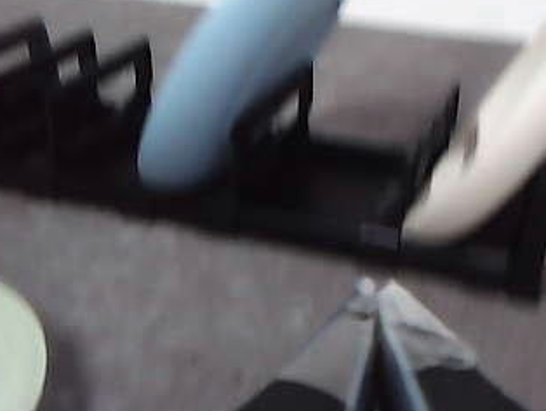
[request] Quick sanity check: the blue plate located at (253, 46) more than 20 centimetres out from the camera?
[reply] yes
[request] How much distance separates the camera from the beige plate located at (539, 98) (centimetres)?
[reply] 29.0 centimetres
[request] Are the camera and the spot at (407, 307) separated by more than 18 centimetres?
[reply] no
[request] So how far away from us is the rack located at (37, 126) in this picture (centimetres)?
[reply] 54.4 centimetres
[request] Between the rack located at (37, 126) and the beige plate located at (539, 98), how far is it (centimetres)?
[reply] 36.1 centimetres
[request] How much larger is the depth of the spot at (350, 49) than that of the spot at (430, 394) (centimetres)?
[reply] 63.8 centimetres
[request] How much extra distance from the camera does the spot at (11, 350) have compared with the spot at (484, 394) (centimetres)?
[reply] 28.7 centimetres
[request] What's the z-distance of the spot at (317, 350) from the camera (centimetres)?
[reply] 10.6 centimetres
